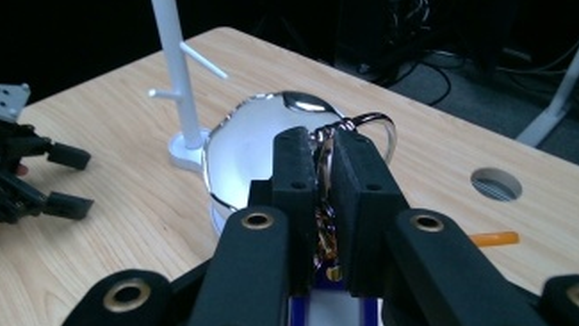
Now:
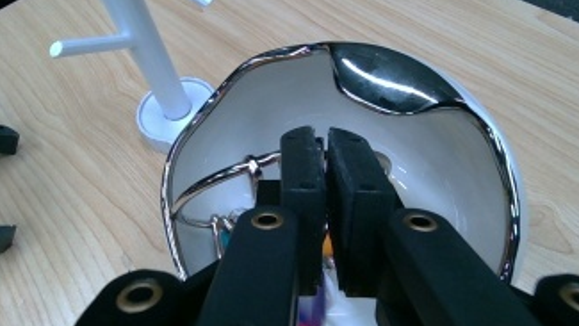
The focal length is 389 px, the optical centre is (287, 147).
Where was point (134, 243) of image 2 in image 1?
[166, 214]
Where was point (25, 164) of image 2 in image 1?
[91, 175]
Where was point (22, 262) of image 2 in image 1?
[93, 225]
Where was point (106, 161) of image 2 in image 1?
[146, 173]
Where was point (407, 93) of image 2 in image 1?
[312, 107]
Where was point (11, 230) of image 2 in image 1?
[91, 203]
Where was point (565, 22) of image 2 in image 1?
[422, 106]
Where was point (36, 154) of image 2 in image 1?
[98, 170]
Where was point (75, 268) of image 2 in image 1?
[129, 227]
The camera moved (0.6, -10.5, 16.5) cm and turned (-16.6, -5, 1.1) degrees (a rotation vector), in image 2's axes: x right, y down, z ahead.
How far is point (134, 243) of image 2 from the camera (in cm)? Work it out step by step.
Match in image 1: (166, 214)
Lens distortion: small
Without the rotation = (166, 214) rotated by (16.6, 5, -1.1) degrees = (204, 102)
Shift in y = 102 − 243 = -141 px
Pixels from centre = 102 − 147 = -45 px
Depth = (focal length × move down − pixels from centre × move ahead) / shift = (389 × (-10.5) − (-45) × 16.5) / (-141) = (-4084.5 − (-742.5)) / (-141) = -3342 / (-141) = 23.7 cm
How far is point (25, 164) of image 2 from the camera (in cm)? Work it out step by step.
Match in image 1: (91, 175)
Lens distortion: small
Without the rotation = (91, 175) rotated by (16.6, 5, -1.1) degrees = (128, 65)
Shift in x = 128 − 25 = 103 px
Pixels from centre = 128 − 287 = -159 px
Depth = (focal length × move right − pixels from centre × move ahead) / shift = (389 × 0.6 − (-159) × 16.5) / 103 = (233.4 − (-2623.5)) / 103 = 2856.9 / 103 = 27.7 cm
